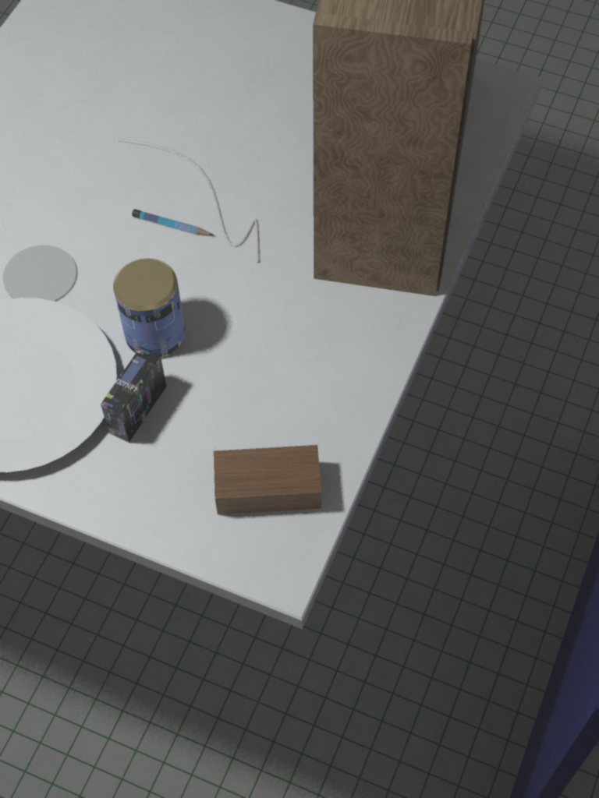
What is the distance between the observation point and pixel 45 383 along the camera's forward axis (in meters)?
1.497

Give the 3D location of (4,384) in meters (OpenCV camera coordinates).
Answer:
(-0.352, -0.017, 1.497)

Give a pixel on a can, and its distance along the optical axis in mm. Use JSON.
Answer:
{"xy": [150, 306], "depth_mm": 1425}

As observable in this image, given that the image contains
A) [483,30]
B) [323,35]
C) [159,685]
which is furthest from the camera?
[483,30]

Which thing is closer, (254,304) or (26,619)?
(254,304)

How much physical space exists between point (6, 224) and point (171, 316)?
312mm

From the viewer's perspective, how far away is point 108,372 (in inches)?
58.55

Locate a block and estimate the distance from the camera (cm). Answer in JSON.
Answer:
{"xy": [267, 479], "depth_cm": 138.8}

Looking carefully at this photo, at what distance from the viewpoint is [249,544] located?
1393mm

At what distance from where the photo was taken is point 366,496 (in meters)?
2.370

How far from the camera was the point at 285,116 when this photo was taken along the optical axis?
5.622ft

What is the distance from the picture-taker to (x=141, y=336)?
4.834ft

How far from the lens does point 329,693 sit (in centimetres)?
218.0

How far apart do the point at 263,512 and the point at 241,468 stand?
0.058 meters

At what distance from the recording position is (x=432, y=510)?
235.5 centimetres

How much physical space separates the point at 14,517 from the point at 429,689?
83.0cm

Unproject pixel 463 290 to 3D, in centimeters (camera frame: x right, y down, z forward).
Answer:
(34.1, -22.6, 260.8)

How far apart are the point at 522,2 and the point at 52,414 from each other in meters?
2.017

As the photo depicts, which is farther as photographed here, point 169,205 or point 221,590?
point 169,205
